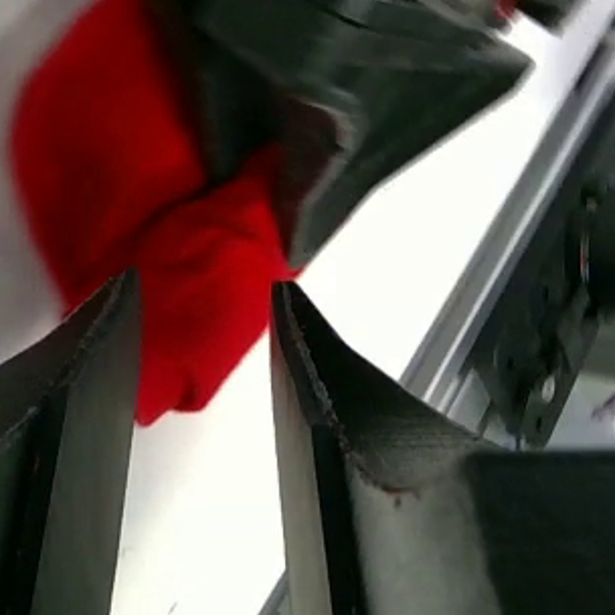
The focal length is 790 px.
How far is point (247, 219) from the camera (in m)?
0.19
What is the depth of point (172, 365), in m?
0.18
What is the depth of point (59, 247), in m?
0.19
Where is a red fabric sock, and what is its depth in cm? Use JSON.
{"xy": [106, 160], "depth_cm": 19.2}
